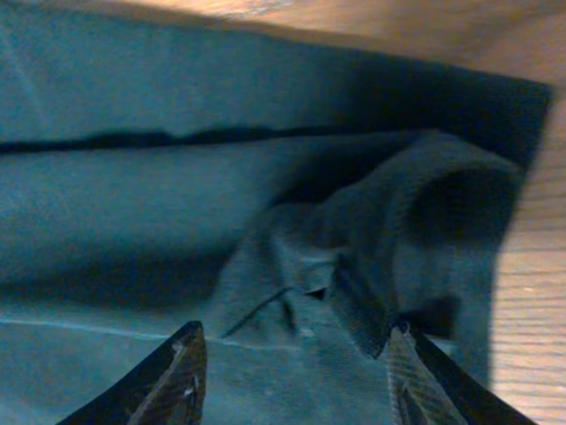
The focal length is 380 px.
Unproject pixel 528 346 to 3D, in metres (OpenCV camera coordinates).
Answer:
(0.085, 0.046, 0.129)

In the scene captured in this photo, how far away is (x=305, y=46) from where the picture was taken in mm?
119

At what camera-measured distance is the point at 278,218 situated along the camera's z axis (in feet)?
0.41

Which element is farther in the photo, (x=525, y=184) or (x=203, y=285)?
(x=203, y=285)

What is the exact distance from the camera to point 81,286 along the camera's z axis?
157mm

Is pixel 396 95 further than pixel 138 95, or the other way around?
pixel 138 95

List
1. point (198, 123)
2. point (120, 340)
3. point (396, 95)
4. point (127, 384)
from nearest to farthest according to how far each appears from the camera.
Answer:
1. point (127, 384)
2. point (396, 95)
3. point (198, 123)
4. point (120, 340)

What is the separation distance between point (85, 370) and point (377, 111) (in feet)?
0.57

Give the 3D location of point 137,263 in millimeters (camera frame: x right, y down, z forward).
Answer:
(-56, 20, 150)

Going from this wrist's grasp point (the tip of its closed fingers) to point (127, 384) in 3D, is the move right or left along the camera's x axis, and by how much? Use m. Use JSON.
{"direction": "left", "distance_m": 0.029}

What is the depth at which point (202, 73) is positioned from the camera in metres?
0.13

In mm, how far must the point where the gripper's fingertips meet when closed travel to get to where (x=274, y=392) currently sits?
65

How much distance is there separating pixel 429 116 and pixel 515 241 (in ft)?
0.17

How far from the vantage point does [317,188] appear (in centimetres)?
12.2

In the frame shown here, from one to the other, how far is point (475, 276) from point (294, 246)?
0.06 m

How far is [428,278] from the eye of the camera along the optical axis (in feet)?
0.40

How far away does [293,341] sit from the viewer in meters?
0.14

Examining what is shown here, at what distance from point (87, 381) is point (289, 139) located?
0.495 ft

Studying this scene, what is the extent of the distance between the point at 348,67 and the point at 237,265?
2.93 inches

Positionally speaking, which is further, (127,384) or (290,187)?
(290,187)

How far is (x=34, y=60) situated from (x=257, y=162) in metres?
0.09

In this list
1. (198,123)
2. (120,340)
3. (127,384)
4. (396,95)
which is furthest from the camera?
(120,340)

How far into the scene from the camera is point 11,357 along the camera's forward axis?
192mm

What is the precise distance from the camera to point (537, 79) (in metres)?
0.11

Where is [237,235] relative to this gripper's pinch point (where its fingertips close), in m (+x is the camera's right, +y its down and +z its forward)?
(-0.019, -0.026, 0.040)

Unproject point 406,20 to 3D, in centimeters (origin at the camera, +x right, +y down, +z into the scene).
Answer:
(3.7, -5.8, 11.4)

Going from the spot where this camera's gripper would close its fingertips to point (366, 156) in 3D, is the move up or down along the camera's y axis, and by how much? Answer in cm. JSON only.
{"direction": "up", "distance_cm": 5.2}
